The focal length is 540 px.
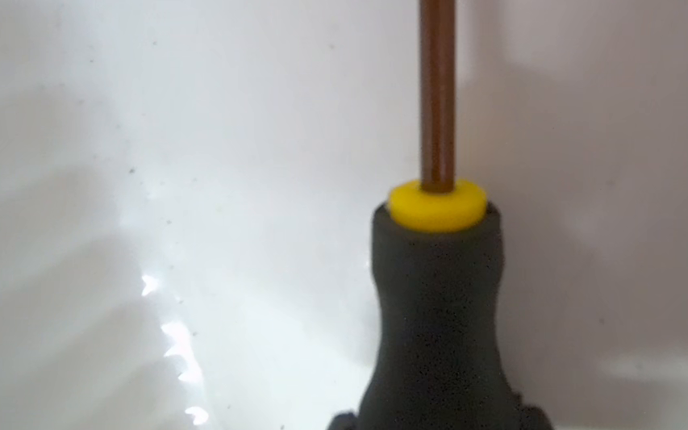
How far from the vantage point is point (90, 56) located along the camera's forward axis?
0.352 feet

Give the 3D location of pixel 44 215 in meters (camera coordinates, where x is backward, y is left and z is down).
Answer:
(-0.113, 0.055, -0.001)

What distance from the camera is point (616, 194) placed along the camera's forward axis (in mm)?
81

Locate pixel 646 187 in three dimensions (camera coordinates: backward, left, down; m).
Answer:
(-0.078, -0.047, -0.004)

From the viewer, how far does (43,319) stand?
118 mm

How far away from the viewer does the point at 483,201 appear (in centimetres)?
8.2

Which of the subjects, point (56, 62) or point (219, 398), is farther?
point (219, 398)

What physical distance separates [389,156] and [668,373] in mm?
61

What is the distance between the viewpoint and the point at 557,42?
0.073 metres

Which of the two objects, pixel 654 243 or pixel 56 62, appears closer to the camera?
pixel 654 243

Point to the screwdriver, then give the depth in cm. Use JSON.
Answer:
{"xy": [437, 328], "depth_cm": 8.0}

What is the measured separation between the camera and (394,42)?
83 mm

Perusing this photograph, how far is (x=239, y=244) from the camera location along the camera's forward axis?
4.55 inches

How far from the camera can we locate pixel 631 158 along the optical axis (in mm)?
77

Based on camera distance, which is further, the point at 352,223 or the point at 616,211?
the point at 352,223

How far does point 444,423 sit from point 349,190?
0.130 ft

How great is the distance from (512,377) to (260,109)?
0.068 m

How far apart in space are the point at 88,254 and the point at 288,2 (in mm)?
67
